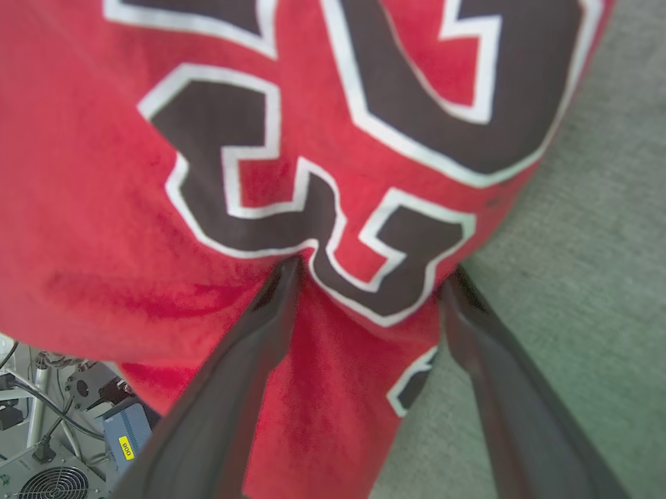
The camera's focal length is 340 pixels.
Q1. How far into the scene is the surface at (x=539, y=286), counting from the camera (centimetres)? Reply in plain English.
A1. Relative to the camera, the surface at (x=539, y=286) sits at a depth of 7.5 cm.

Q2. From where this photo was taken, how far away is the surface at (x=463, y=415) (centimetres)? Reply in plain English.
A2. Measured from the camera, the surface at (x=463, y=415) is 8.8 cm away.

Q3. The surface at (x=634, y=410) is how far from the camera (centimetres)? Reply in plain English.
A3. The range from the camera to the surface at (x=634, y=410) is 7.0 cm.

Q4. Depth reading at the surface at (x=665, y=179) (centimetres)? Reply in plain English.
A4. The estimated depth of the surface at (x=665, y=179) from the camera is 5.9 cm.

